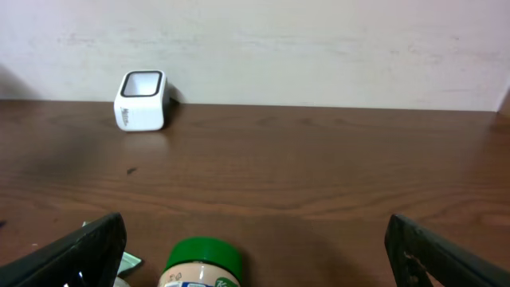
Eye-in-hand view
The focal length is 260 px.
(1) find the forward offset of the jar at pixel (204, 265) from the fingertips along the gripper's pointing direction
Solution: About 2.6 in along the axis.
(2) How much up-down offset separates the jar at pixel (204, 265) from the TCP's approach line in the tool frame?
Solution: That's 3.7 in down, gripper frame.
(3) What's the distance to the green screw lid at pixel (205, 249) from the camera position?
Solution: 8.1 in.
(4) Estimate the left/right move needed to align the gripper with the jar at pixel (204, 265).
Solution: For the jar at pixel (204, 265): 1.4 in left.
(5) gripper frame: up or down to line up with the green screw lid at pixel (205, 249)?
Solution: Move down.
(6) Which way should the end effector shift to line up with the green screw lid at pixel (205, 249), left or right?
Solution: Left.
